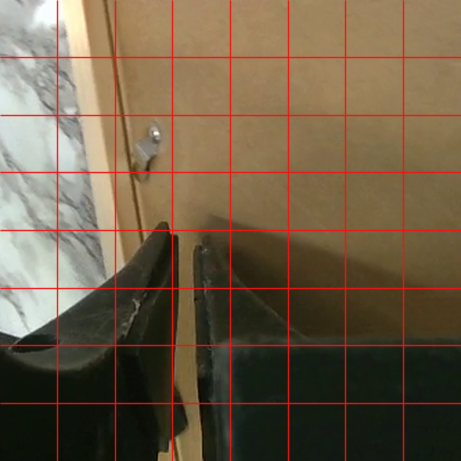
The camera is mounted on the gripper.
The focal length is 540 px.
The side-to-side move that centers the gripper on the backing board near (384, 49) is 3.9 cm right.
